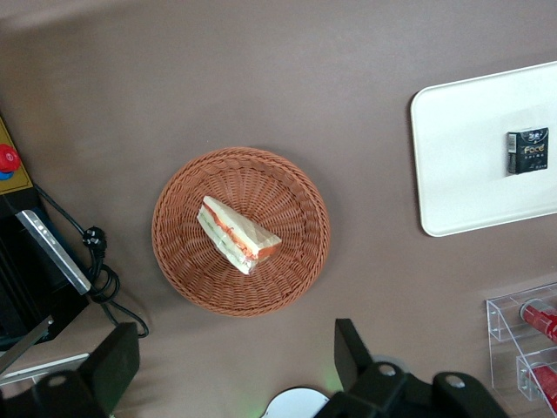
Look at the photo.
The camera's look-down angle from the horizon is 76°.
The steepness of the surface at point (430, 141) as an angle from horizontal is 0°.
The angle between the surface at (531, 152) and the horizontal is 4°.
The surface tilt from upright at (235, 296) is 38°.
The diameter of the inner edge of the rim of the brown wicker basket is 27 cm.
